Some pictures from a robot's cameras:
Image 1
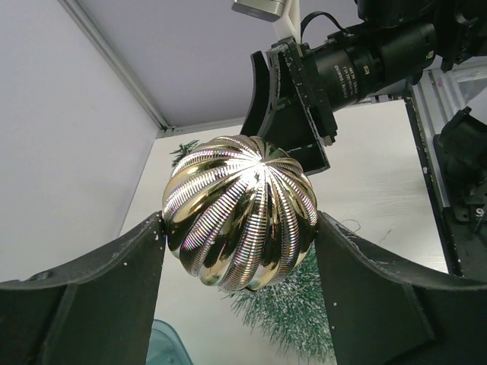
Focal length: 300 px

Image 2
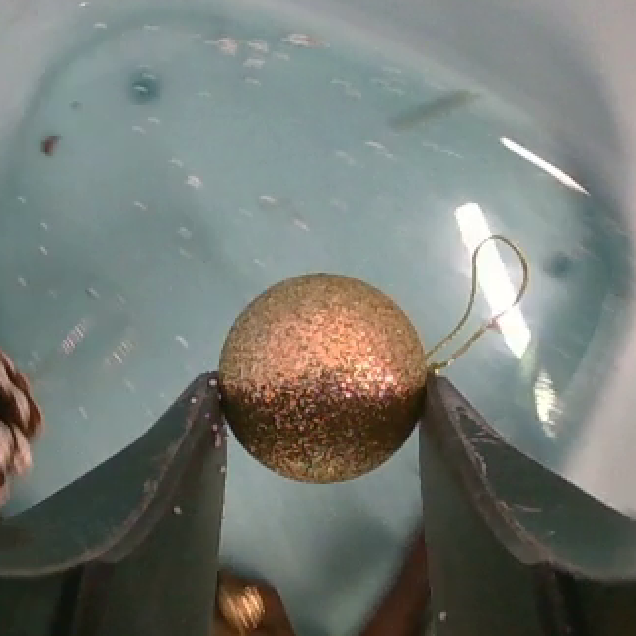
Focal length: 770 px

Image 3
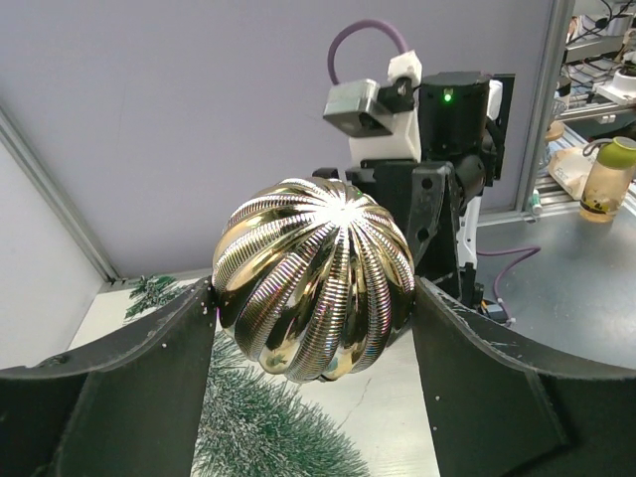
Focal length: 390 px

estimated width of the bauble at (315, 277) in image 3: 73 mm.
